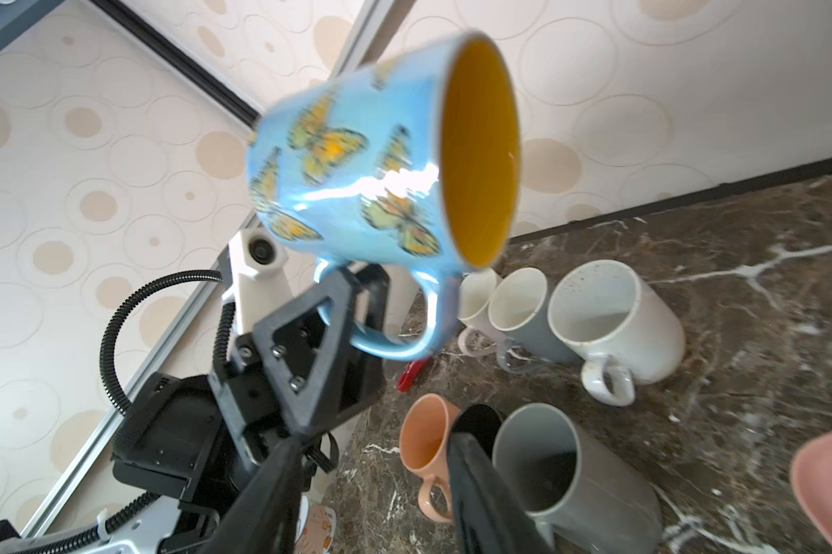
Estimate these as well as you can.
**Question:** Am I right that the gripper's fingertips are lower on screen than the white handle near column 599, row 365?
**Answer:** Yes

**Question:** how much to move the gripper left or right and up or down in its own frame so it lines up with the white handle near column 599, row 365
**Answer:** Right: 199 mm and down: 132 mm

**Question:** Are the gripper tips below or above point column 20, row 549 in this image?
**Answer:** Above

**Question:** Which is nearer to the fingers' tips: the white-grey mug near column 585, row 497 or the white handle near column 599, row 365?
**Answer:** The white-grey mug

